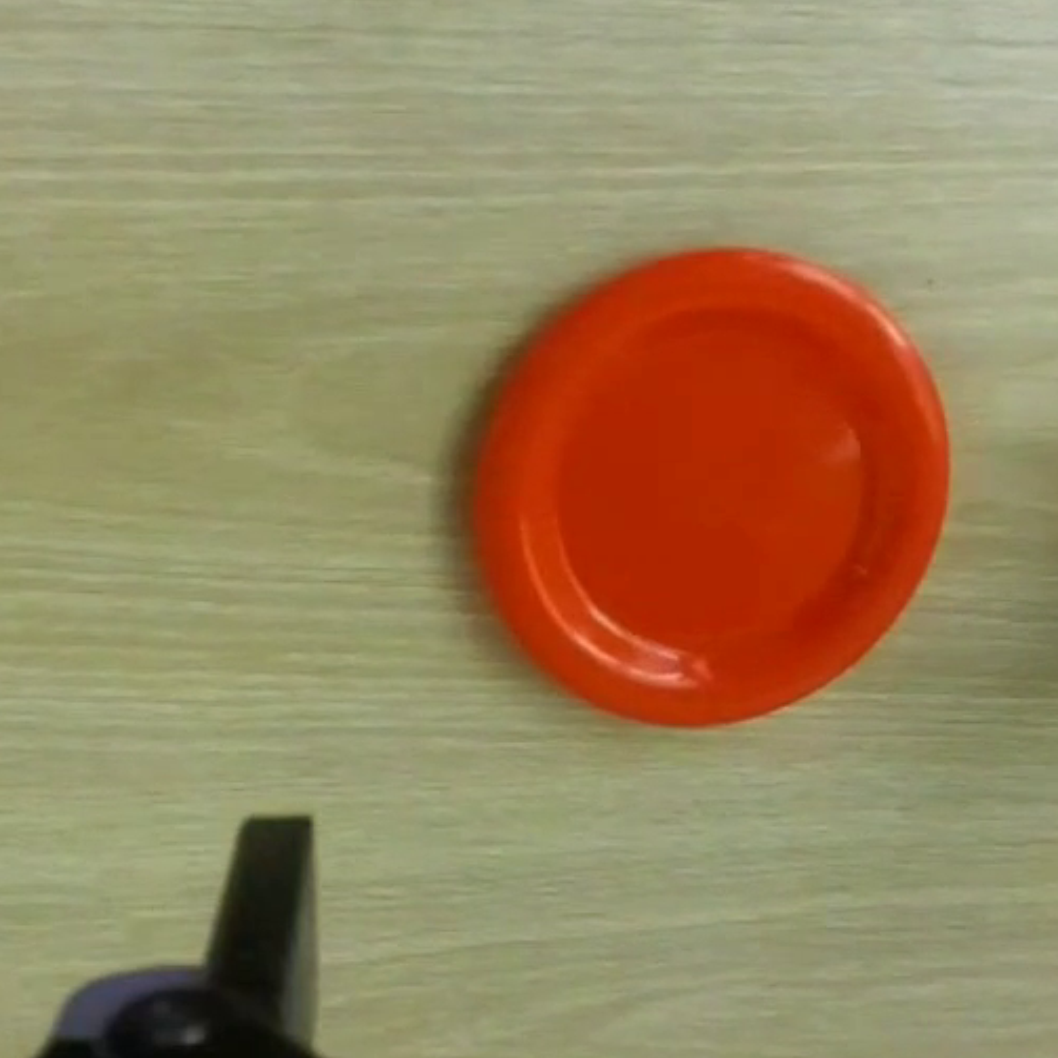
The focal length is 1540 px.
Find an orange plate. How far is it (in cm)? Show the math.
Pixel: (714, 478)
Endpoints: (710, 251), (710, 724)
Apparent span = 724 - 251 = 473 px
Actual span: about 13.6 cm
Distance from the camera = focal length * actual span / apparent span = 1540 * 13.6 / 473 = 44.3 cm
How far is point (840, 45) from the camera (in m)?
0.41
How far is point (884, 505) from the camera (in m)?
0.45
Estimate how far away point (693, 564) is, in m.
0.45
